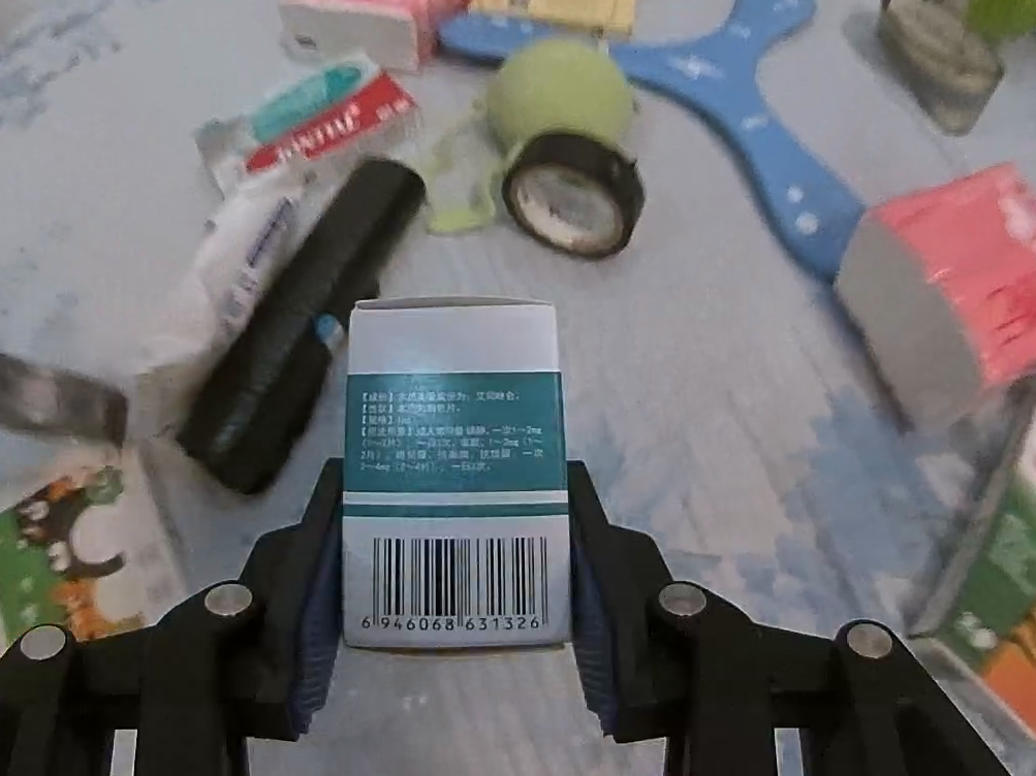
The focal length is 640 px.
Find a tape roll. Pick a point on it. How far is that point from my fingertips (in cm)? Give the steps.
Where the fingertips would meet: at (460, 486), depth ≈ 12.9 cm
Tape roll: at (574, 196), depth ≈ 25.1 cm
Ahead = object depth - fingertip depth = 25.1 - 12.9 = 12.2 cm
Right of the fingertips ≈ 4.7 cm
Down from the fingertips ≈ -8.2 cm
Total distance = √(ahead² + right² + down²) = √(12.2² + 4.7² + (-8.2)²) = 15.4 cm
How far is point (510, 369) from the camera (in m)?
0.103
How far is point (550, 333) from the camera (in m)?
0.105
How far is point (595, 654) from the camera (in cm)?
7.5
